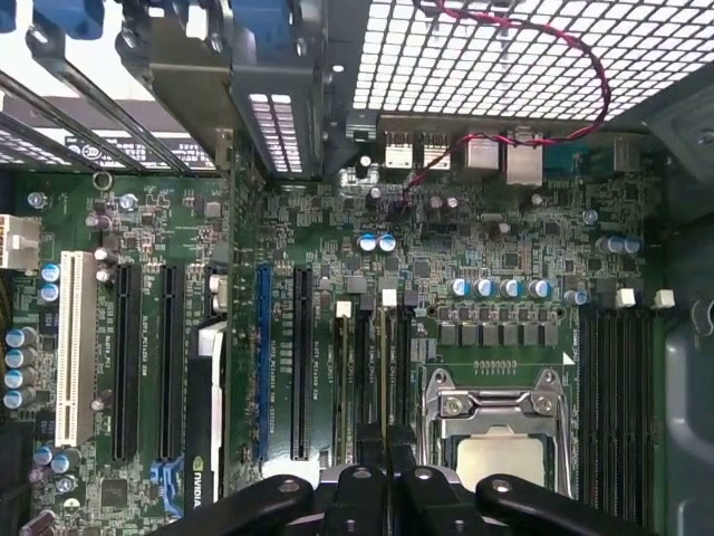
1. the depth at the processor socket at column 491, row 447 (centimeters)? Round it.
approximately 21 cm
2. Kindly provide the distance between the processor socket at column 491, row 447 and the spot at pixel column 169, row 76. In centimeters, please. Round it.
approximately 20 cm
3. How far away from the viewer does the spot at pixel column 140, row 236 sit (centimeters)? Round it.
approximately 21 cm
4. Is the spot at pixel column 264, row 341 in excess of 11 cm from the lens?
yep
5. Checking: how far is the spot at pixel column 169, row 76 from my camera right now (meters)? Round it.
approximately 0.11 m
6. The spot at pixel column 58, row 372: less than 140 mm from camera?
nope
